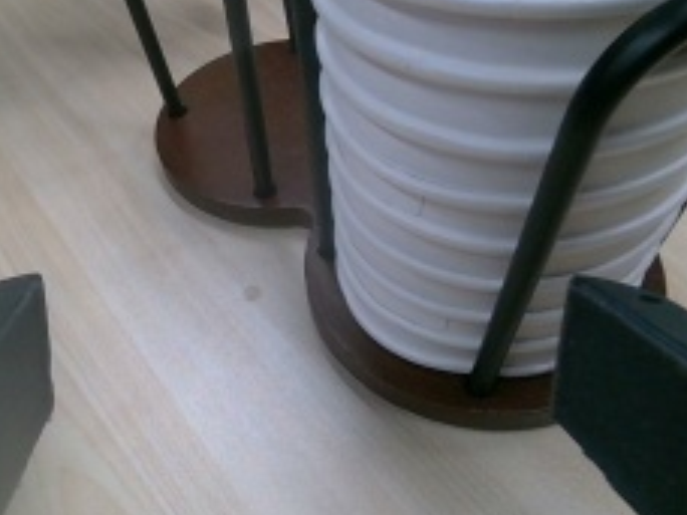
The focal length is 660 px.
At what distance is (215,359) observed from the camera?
0.21 metres

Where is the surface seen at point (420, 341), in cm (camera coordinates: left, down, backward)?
(-2.0, 2.3, -18.3)

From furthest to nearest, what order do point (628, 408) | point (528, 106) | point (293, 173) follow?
point (293, 173), point (528, 106), point (628, 408)

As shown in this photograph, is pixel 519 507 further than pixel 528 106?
Yes

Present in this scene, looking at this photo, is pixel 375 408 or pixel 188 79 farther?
pixel 188 79

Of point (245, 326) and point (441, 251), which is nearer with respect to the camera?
point (441, 251)

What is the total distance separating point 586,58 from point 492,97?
15 millimetres

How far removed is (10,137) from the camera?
0.29 metres

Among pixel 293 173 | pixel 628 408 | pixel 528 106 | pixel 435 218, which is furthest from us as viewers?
pixel 293 173

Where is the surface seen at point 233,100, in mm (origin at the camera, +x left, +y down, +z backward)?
(47, -66, -274)

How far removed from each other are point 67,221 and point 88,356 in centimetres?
6.8

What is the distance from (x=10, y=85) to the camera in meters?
0.32

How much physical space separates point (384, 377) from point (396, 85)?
0.307 feet

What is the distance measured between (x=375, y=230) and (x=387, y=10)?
0.06m

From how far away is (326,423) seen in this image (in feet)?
0.63

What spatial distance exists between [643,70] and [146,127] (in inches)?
8.99

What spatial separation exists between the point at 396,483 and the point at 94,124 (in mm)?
208

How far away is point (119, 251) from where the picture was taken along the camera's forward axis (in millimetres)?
239

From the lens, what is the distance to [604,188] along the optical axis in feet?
0.44

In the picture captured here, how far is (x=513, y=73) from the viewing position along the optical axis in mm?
112

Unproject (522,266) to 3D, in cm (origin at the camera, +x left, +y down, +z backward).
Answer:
(-3.5, 0.2, -13.8)

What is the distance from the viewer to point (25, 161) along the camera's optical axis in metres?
0.28

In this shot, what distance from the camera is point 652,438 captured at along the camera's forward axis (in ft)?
0.28
